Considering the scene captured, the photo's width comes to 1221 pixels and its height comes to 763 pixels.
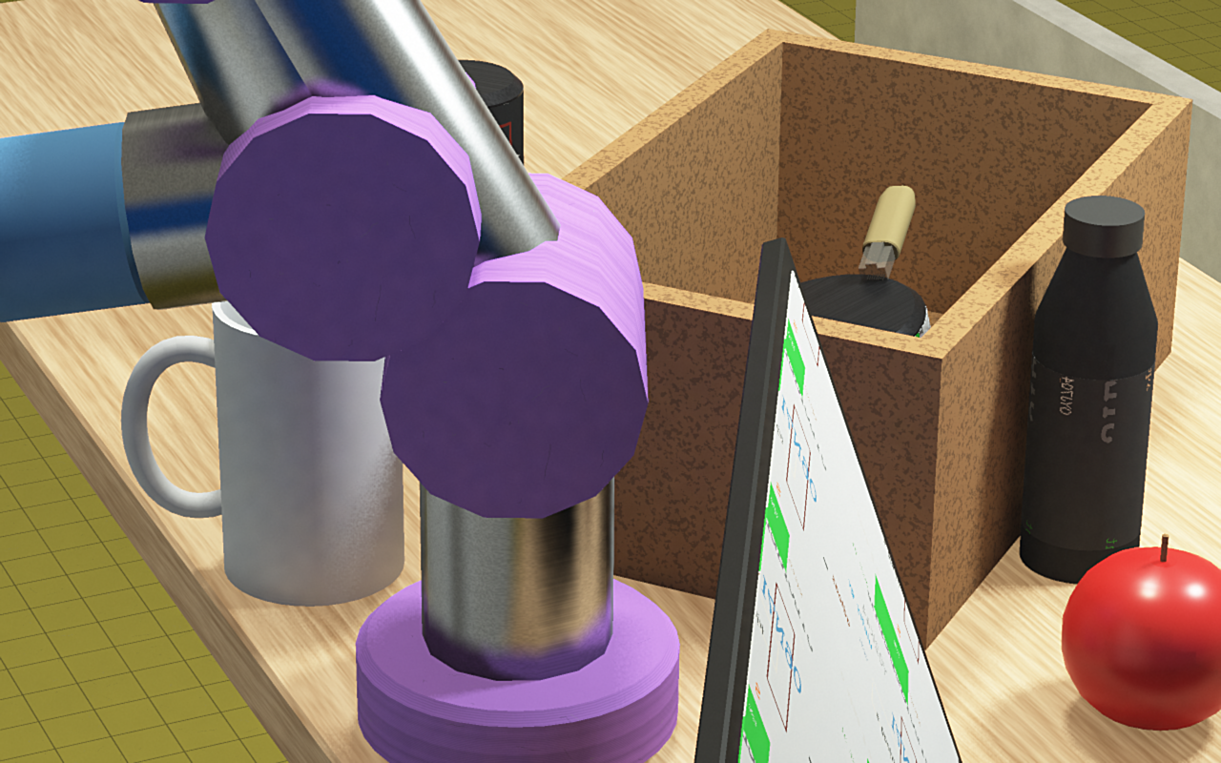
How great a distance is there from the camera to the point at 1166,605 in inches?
46.62

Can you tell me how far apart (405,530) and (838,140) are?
0.307 m

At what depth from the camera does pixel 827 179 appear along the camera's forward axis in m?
1.542

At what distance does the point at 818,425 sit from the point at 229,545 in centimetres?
32.9

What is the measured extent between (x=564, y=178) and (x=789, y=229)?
0.702 feet

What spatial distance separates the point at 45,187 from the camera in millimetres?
1108

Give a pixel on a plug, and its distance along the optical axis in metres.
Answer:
(886, 233), 1.433 metres

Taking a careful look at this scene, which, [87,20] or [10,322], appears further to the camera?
[87,20]

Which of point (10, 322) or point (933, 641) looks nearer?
point (933, 641)

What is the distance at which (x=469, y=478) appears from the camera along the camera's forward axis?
1.127 metres

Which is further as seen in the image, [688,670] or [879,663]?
[688,670]

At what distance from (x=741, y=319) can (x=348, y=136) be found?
22.5cm

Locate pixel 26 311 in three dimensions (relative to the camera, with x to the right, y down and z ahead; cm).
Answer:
(-19.4, -2.3, 112.6)

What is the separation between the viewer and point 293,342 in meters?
1.104

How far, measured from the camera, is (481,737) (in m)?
1.159

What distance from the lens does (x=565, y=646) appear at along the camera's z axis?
46.30 inches

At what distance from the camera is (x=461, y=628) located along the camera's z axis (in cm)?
117.4

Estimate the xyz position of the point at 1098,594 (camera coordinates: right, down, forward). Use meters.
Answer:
(0.172, 0.075, 1.197)
